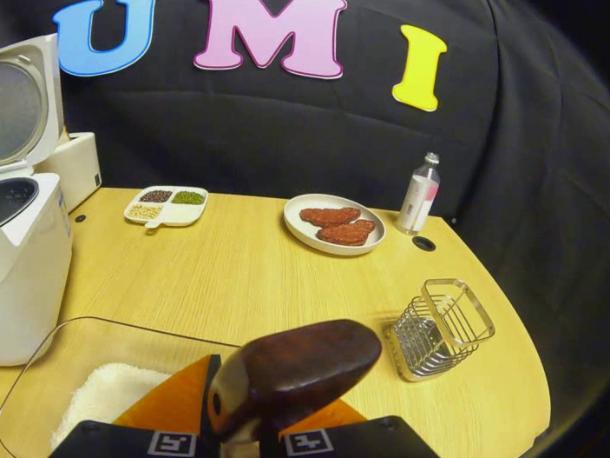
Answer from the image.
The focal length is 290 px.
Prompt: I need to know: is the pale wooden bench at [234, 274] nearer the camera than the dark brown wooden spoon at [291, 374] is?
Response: no

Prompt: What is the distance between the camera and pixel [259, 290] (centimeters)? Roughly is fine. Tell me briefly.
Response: The range from the camera to pixel [259, 290] is 38 cm.

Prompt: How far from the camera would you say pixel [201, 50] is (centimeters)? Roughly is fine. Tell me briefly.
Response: The camera is separated from pixel [201, 50] by 51 cm.

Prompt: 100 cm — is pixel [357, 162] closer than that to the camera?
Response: yes

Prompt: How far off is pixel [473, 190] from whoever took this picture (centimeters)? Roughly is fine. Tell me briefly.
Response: The distance between the lens and pixel [473, 190] is 96 cm.

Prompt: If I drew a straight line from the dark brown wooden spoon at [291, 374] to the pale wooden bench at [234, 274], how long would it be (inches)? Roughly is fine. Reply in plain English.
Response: Straight-line distance, the dark brown wooden spoon at [291, 374] to the pale wooden bench at [234, 274]: 14 in.

